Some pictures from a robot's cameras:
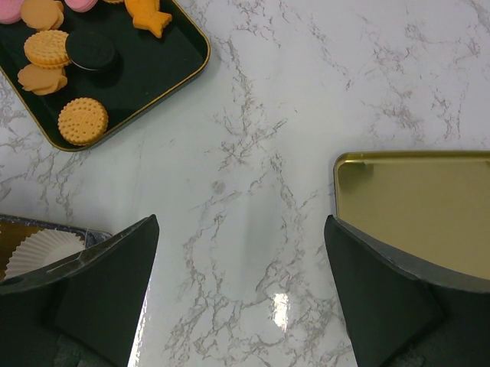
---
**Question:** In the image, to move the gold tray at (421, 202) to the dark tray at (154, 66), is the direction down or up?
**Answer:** up

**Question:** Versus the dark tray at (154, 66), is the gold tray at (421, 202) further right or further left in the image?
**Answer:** right

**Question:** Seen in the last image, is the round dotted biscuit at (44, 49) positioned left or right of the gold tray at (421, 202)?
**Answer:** left

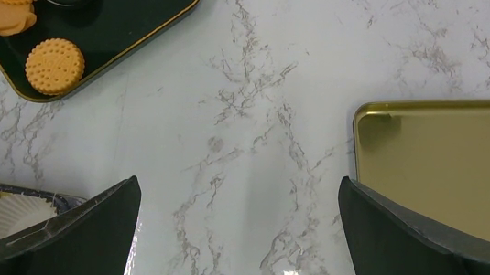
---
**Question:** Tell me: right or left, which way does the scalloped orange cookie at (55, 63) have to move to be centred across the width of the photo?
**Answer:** right

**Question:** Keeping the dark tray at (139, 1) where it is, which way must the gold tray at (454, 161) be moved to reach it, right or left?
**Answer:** left

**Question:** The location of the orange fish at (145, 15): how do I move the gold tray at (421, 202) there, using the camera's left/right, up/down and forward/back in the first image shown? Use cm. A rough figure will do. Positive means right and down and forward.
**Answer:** -27, -20, 3

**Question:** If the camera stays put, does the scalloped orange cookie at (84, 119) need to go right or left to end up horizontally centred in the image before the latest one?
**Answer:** right

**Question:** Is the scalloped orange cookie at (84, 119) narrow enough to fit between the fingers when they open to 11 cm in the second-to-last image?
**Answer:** yes

